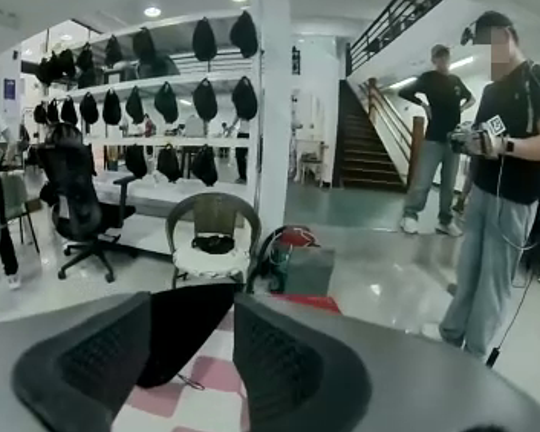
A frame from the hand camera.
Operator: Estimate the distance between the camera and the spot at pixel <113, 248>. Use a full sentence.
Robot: The spot at pixel <113, 248> sits 1.76 m from the camera.
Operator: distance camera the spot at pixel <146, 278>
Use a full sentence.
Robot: The camera sees the spot at pixel <146, 278> at a depth of 1.51 m.
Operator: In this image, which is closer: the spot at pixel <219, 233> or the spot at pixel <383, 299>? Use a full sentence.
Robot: Between the spot at pixel <383, 299> and the spot at pixel <219, 233>, the nearer to the camera turns out to be the spot at pixel <219, 233>.
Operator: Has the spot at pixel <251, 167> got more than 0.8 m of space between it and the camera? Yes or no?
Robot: yes
